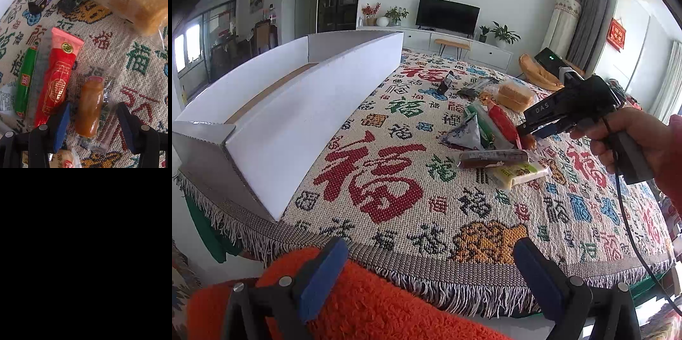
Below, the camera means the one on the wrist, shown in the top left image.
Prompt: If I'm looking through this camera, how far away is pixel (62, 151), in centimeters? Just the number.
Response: 12

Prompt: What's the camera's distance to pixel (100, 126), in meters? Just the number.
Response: 0.12

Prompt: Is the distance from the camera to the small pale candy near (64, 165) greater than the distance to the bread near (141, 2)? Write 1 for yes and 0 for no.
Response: 1

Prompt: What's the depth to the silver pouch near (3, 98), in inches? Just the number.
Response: 5

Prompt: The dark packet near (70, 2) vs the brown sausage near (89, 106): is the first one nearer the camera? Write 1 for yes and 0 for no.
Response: 0

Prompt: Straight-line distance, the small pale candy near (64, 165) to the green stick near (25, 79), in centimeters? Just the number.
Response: 11

